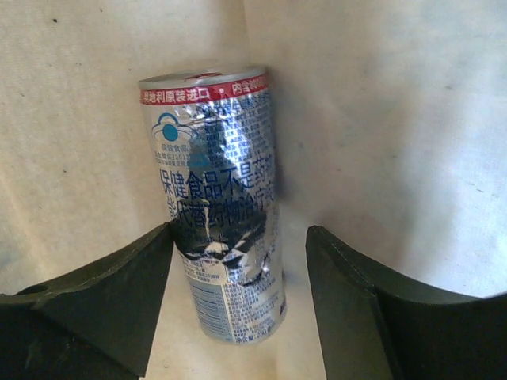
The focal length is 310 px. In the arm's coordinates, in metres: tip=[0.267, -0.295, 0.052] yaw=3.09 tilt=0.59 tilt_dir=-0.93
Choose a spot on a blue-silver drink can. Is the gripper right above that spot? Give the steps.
Blue-silver drink can: pixel (208, 116)
Where the gripper would land: (242, 232)
Gap right in the image ≈ -0.003 m
Gap up in the image ≈ 0.059 m
Image right, in the arm's axes = (cos(yaw), sin(yaw)) = (cos(3.09), sin(3.09)) = (-0.999, 0.052)
Image up, in the arm's axes = (-sin(yaw), cos(yaw)) = (-0.052, -0.999)
Move = gap right × image right + gap up × image up = -0.003 × (-0.999, 0.052) + 0.059 × (-0.052, -0.999) = (0.000, -0.059) m
New position = tip + move = (0.267, -0.295) + (0.000, -0.059) = (0.267, -0.354) m
Distance to move = √(0.000² + (-0.059)²) = 0.059 m
Lined up (within 0.02 m)? 0.059 ≥ 0.02, so no
